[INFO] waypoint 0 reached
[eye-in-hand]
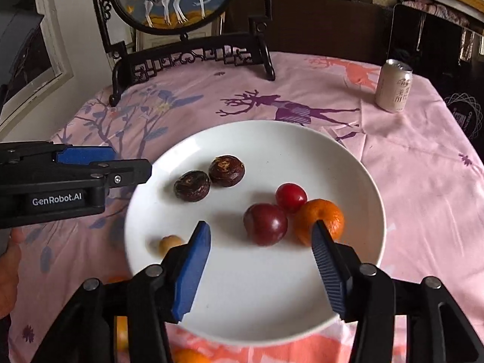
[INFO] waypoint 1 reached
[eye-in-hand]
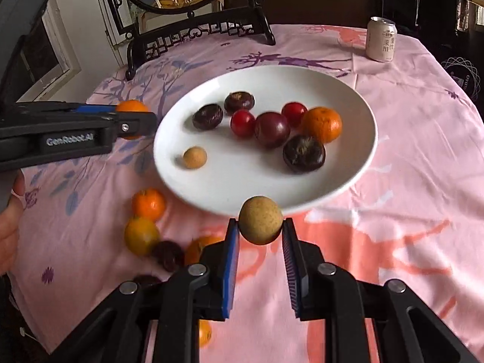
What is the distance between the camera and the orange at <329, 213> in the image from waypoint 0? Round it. 0.19 metres.
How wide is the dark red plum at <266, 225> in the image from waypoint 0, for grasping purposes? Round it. The dark red plum at <266, 225> in the image from waypoint 0: about 0.04 metres.
